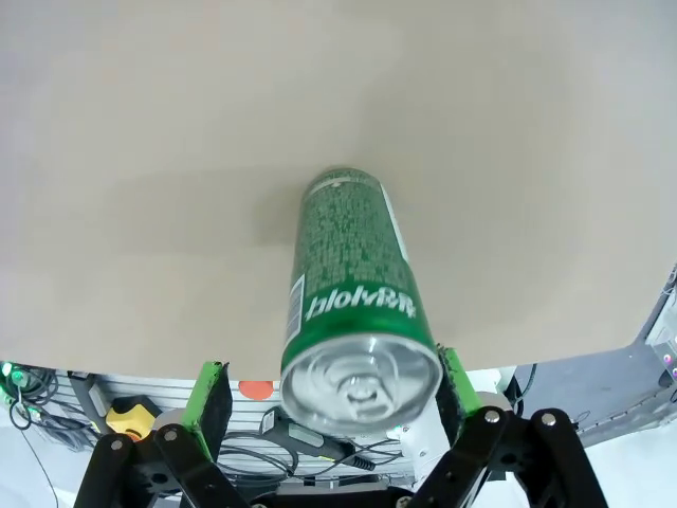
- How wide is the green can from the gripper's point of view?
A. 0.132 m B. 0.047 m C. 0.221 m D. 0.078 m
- B
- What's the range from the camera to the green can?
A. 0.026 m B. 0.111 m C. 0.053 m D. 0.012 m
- B
